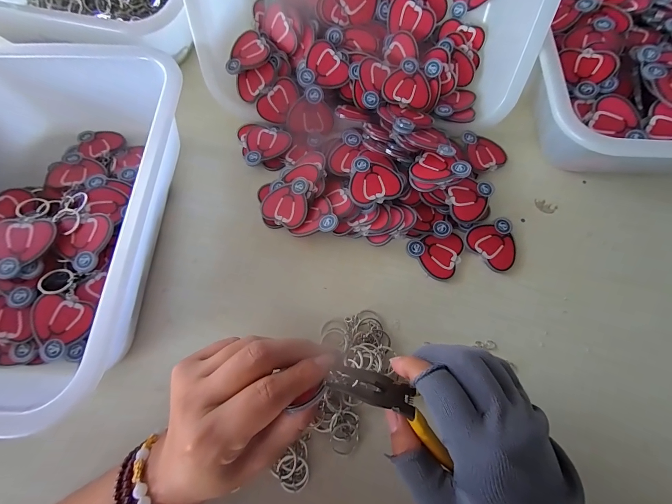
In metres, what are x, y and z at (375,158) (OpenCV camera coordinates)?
(0.041, -0.096, 0.324)

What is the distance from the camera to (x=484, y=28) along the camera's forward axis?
0.346 meters

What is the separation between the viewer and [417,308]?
0.301m

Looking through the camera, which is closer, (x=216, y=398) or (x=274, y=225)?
(x=216, y=398)

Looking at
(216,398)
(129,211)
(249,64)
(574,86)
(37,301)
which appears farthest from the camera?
(249,64)

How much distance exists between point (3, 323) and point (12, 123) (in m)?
0.226

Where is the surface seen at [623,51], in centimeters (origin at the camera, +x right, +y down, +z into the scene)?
(28.2, -19.7, 31.0)

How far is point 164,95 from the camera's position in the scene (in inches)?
11.33

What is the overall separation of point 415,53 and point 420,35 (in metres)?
0.019

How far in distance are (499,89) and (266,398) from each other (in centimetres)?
36.0

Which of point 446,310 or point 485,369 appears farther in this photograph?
point 446,310

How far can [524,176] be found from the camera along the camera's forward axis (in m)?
0.338

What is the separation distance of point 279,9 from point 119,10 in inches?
10.34

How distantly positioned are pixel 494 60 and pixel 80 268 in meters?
0.454

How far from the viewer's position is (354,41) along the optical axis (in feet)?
1.136

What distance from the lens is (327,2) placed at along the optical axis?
33.2 centimetres

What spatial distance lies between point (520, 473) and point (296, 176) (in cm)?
28.5

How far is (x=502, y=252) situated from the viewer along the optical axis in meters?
0.308

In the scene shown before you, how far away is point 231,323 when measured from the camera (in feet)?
1.045

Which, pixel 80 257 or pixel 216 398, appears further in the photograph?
pixel 80 257

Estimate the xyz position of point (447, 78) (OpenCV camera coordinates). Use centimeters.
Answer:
(12.1, -19.0, 34.5)

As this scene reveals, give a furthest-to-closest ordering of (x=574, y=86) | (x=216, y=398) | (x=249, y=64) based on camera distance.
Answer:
(x=249, y=64) → (x=574, y=86) → (x=216, y=398)

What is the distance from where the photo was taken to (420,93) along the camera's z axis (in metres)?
0.338
